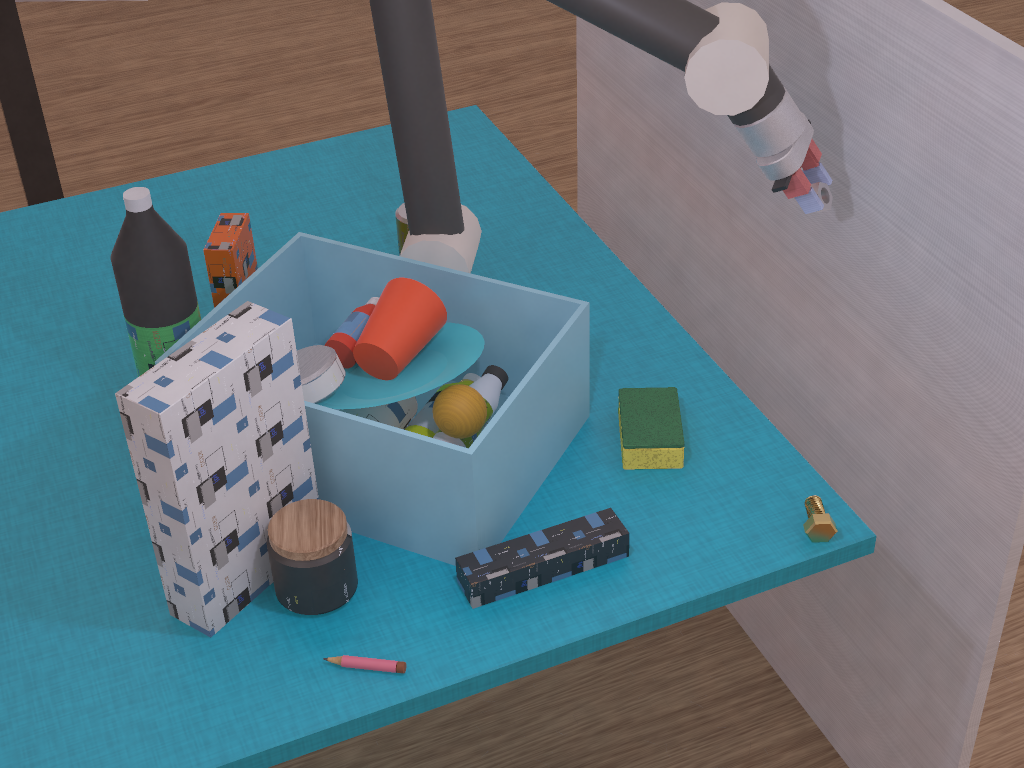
What's the depth of the point at (233, 511) in this frame?
1.50 metres

Which is nearer to us in this shot, the point at (156, 355) or the marker at pixel (369, 663)?
The marker at pixel (369, 663)

If you measured from the camera, would the point at (390, 432) or the point at (666, 253) be closer?
The point at (390, 432)

Distance of the box at pixel (219, 460) from the lens?
1.46 metres

From where the camera is, is the point at (714, 344) the more distant one compared to the bolt at pixel (818, 521)? (yes/no)
Yes

